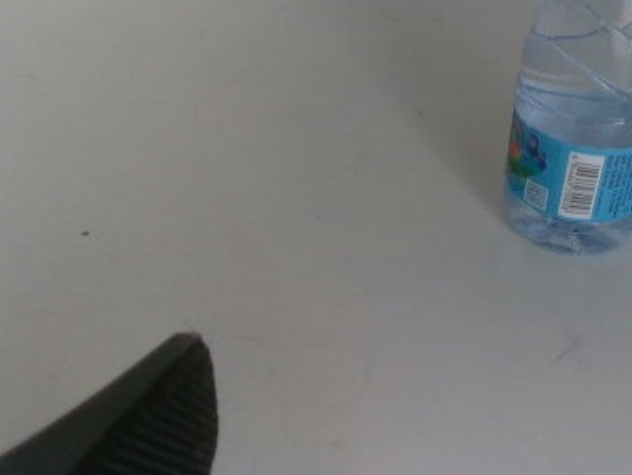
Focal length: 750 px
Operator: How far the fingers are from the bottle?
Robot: 19.2 cm
